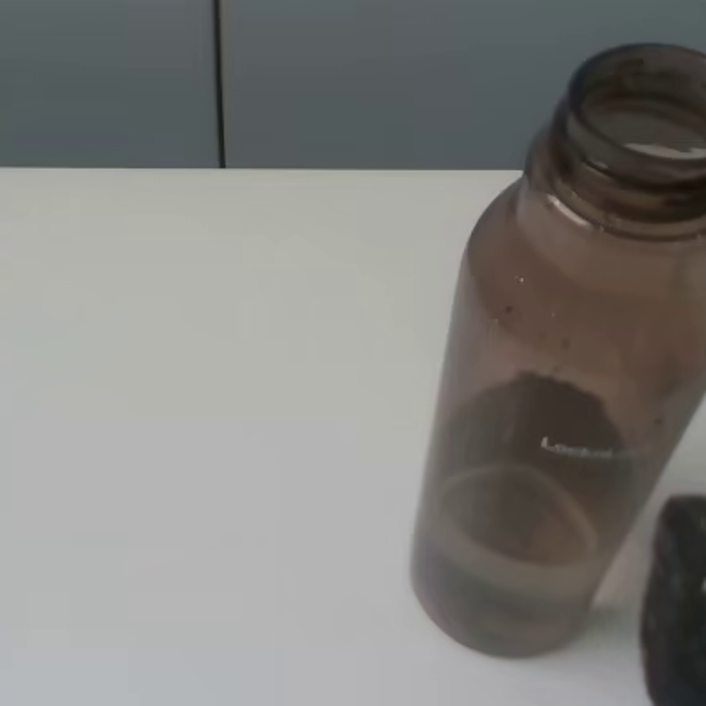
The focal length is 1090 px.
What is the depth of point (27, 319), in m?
0.464
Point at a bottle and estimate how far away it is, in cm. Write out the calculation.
Position in the image: (583, 366)
Endpoints: (457, 281), (696, 409)
Span in the image = √((696 - 457)² + (409 - 281)²) = 271 px
Real span ≈ 6.3 cm
Distance = focal length · real span / span in the image = 1090 · 6.3 / 271 = 25.3 cm
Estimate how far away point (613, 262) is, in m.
0.234
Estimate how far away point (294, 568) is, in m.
0.384
